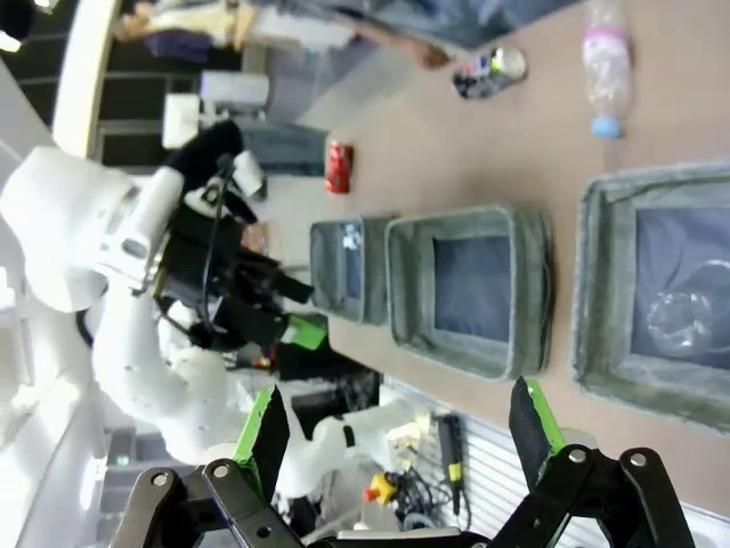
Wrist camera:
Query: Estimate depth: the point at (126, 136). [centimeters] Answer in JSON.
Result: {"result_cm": 516.2}
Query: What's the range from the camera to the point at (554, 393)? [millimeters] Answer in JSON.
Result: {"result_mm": 501}
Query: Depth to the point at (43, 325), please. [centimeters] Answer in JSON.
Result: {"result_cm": 298.8}
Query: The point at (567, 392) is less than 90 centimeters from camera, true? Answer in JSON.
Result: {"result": true}
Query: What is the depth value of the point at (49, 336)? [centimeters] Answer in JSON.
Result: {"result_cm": 313.5}
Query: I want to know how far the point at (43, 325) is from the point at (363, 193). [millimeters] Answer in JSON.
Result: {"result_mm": 3543}
